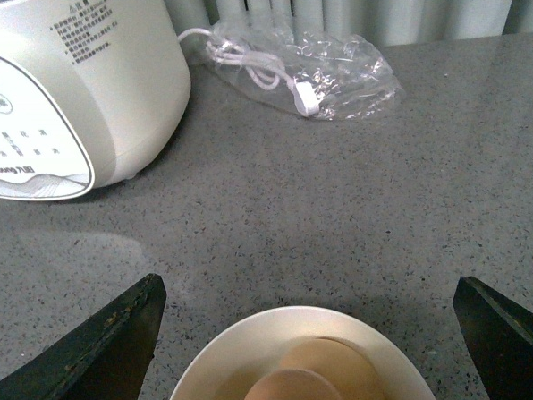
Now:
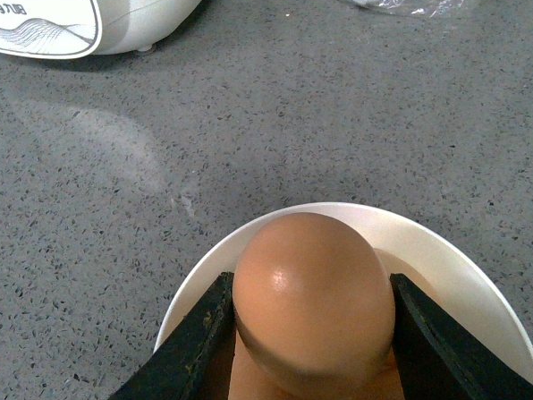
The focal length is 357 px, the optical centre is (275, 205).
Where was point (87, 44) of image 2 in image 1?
[83, 186]
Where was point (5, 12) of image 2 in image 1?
[18, 172]
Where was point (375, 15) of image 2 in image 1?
[318, 123]
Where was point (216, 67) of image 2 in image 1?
[191, 185]
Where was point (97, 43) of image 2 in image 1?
[91, 185]
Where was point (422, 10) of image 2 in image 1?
[353, 115]
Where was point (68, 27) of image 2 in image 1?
[67, 177]
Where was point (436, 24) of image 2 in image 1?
[368, 124]
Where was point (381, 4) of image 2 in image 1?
[319, 116]
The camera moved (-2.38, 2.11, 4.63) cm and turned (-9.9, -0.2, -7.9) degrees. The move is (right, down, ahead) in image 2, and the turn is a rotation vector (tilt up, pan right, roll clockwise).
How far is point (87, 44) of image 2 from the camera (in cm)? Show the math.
Same point in image 1: (83, 186)
Lens distortion: small
Without the rotation = (83, 186) rotated by (9.9, 0.2, 7.9) degrees = (88, 96)
Disparity in y = 96 - 44 = 52 px
Pixels from centre = 96 - 205 = -109 px
Depth = (focal length * move down - pixels from centre * move ahead) / disparity = (357 * 2.11 - (-109) * 4.63) / 52 = (753.27 - (-504.67)) / 52 = 1257.94 / 52 = 24.2 cm
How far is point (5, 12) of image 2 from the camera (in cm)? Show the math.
Same point in image 1: (18, 172)
Lens distortion: small
Without the rotation = (18, 172) rotated by (9.9, 0.2, 7.9) degrees = (21, 72)
Disparity in y = 72 - 12 = 60 px
Pixels from centre = 72 - 205 = -133 px
Depth = (focal length * move down - pixels from centre * move ahead) / disparity = (357 * 2.11 - (-133) * 4.63) / 60 = (753.27 - (-615.79)) / 60 = 1369.06 / 60 = 22.8 cm
